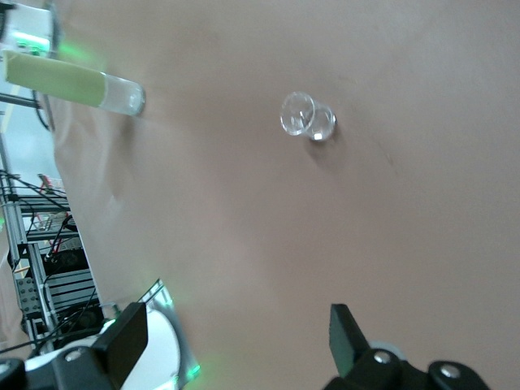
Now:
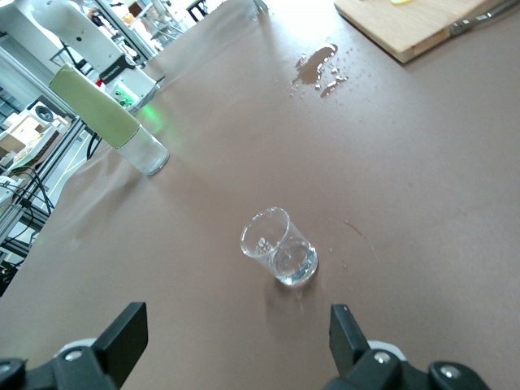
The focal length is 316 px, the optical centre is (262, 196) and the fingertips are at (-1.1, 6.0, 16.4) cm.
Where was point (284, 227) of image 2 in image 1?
[305, 102]
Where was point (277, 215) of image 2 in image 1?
[298, 96]
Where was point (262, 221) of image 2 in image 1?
[289, 105]
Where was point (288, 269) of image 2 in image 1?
[317, 128]
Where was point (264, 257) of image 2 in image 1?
[306, 129]
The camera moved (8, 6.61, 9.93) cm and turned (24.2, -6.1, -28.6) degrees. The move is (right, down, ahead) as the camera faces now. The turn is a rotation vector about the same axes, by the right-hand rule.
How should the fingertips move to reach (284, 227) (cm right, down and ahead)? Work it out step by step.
In image 1: (305, 102)
Lens distortion: small
Corrected for the turn = (305, 102) rotated by (-24.2, 6.1, 28.6) degrees = (345, 273)
Parallax in x = 345 - 284 = 61 px
Pixels from centre = 345 - 262 = 83 px
Depth = (focal length * move right - pixels from centre * move ahead) / parallax = (316 * 8 - 83 * 9.93) / 61 = (2528 - 824.19) / 61 = 1703.81 / 61 = 27.9 cm
Right of the camera = (x - centre x) * depth / focal length = (284 - 262) * 27.9 / 316 = 1.9 cm
Down from the camera = (y - centre y) * depth / focal length = (227 - 196) * 27.9 / 316 = 2.7 cm
From the fingertips = (right, down, depth) - fingertips = (1.9, 2.7, 27.9) - (-1.1, 6.0, 16.4) = (3.0, -3.3, 11.5) cm
Between the fingers? no
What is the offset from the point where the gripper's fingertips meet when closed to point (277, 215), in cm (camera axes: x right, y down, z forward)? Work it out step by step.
In image 1: (298, 96)
Lens distortion: small
Corrected for the turn = (298, 96) rotated by (-24.2, 6.1, 28.6) degrees = (341, 264)
Parallax in x = 341 - 277 = 64 px
Pixels from centre = 341 - 262 = 79 px
Depth = (focal length * move right - pixels from centre * move ahead) / parallax = (316 * 8 - 79 * 9.93) / 64 = (2528 - 784.47) / 64 = 1743.53 / 64 = 27.2 cm
Right of the camera = (x - centre x) * depth / focal length = (277 - 262) * 27.2 / 316 = 1.3 cm
Down from the camera = (y - centre y) * depth / focal length = (215 - 196) * 27.2 / 316 = 1.6 cm
From the fingertips = (right, down, depth) - fingertips = (1.3, 1.6, 27.2) - (-1.1, 6.0, 16.4) = (2.4, -4.4, 10.8) cm
Between the fingers? no
